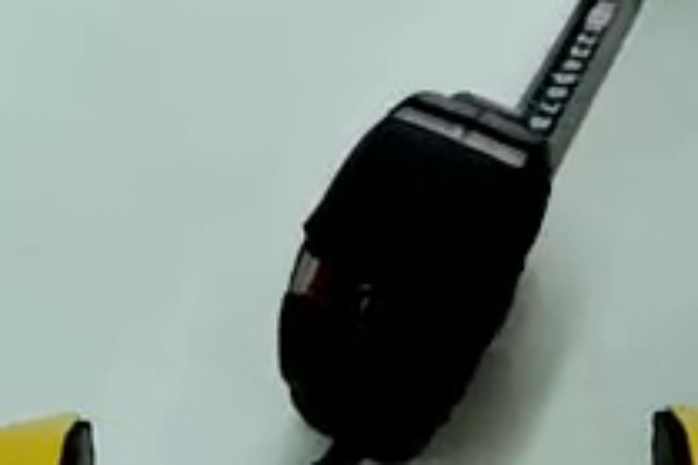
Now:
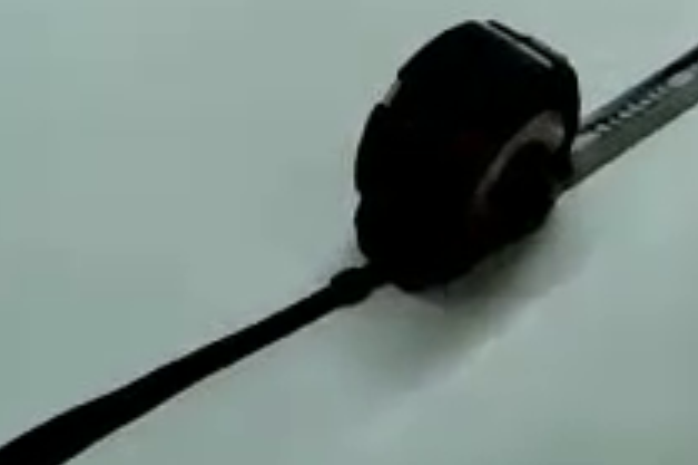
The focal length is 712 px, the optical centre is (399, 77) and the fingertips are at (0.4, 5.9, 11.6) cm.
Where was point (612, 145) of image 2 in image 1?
[561, 138]
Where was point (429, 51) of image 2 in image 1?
[341, 192]
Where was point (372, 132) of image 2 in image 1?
[291, 324]
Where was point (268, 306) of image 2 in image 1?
out of view
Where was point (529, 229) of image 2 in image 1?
[506, 314]
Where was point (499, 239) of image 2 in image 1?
[482, 354]
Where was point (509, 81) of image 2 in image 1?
[471, 202]
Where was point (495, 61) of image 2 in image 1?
[442, 178]
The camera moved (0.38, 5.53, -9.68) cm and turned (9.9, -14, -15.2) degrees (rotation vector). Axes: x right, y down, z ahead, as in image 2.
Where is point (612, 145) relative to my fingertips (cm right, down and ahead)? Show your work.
In image 1: (561, 138)
Lens distortion: small
Without the rotation = (561, 138) rotated by (-9.9, 14, 15.2) degrees = (724, 347)
Disparity in y = 347 − 145 = 202 px
Pixels from centre = 347 − 77 = 270 px
Depth = (focal length × move down − pixels from centre × move ahead) / disparity = (712 × 5.53 − 270 × (-9.68)) / 202 = (3937.36 − (-2613.6)) / 202 = 6550.96 / 202 = 32.4 cm
Right of the camera ≈ 10.0 cm
Down from the camera ≈ 3.2 cm
From the fingertips = (right, down, depth) − fingertips = (10.0, 3.2, 32.4) − (0.4, 5.9, 11.6) = (9.6, -2.7, 20.8) cm
Would the fingertips close on that exact spot? no
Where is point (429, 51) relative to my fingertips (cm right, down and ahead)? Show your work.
In image 1: (341, 192)
Lens distortion: small
Without the rotation = (341, 192) rotated by (-9.9, 14, 15.2) degrees = (469, 326)
Disparity in y = 326 − 51 = 275 px
Pixels from centre = 326 − 77 = 249 px
Depth = (focal length × move down − pixels from centre × move ahead) / disparity = (712 × 5.53 − 249 × (-9.68)) / 275 = (3937.36 − (-2410.32)) / 275 = 6347.68 / 275 = 23.1 cm
Right of the camera = (x − centre x) × depth / focal length = (429 − 399) × 23.1 / 712 = 1.0 cm
Down from the camera = (y − centre y) × depth / focal length = (51 − 77) × 23.1 / 712 = -0.8 cm
From the fingertips = (right, down, depth) − fingertips = (1.0, -0.8, 23.1) − (0.4, 5.9, 11.6) = (0.6, -6.7, 11.5) cm
Would the fingertips close on that exact spot? no
